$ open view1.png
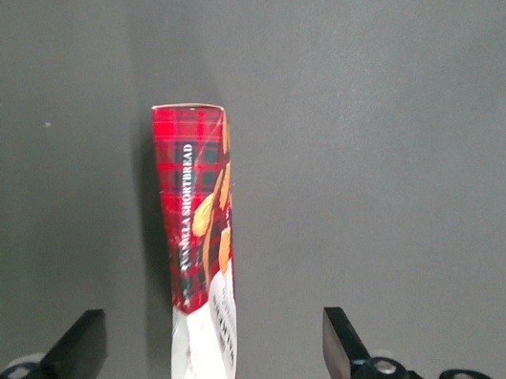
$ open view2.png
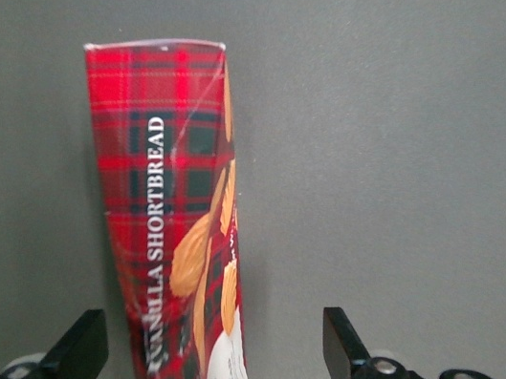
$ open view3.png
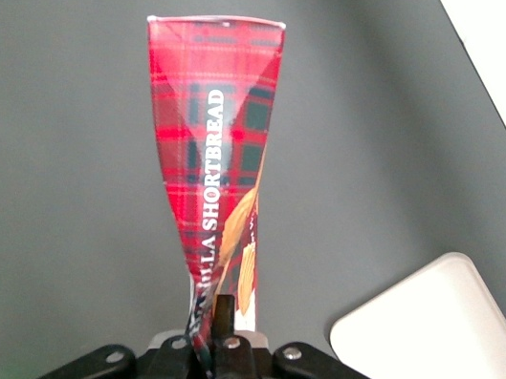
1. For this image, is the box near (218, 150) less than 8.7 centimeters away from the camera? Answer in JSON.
{"estimate": false}
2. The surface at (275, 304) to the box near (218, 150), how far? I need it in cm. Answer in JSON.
{"estimate_cm": 53.2}
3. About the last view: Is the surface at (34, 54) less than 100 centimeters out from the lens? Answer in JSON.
{"estimate": true}
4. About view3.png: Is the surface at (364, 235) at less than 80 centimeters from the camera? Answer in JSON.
{"estimate": true}
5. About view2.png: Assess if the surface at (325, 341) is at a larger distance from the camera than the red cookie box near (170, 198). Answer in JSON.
{"estimate": true}
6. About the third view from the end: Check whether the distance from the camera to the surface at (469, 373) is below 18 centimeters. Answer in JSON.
{"estimate": true}
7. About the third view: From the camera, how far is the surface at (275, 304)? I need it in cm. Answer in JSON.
{"estimate_cm": 60.8}
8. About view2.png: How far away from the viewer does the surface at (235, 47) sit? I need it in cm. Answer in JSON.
{"estimate_cm": 20.8}
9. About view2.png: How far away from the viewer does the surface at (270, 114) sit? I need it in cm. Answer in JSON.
{"estimate_cm": 21.4}
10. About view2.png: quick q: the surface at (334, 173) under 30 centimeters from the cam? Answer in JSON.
{"estimate": true}
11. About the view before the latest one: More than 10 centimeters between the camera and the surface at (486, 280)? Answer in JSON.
{"estimate": true}
